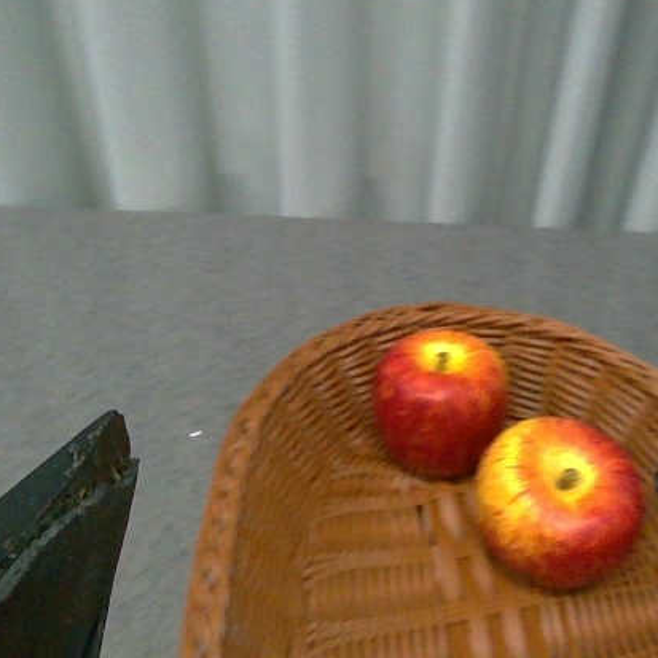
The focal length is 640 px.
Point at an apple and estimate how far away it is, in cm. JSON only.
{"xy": [442, 379], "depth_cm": 30.8}
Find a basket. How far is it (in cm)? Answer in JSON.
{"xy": [332, 553], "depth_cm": 30.8}
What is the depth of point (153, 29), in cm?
53.4
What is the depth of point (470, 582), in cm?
29.5
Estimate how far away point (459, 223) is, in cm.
61.2
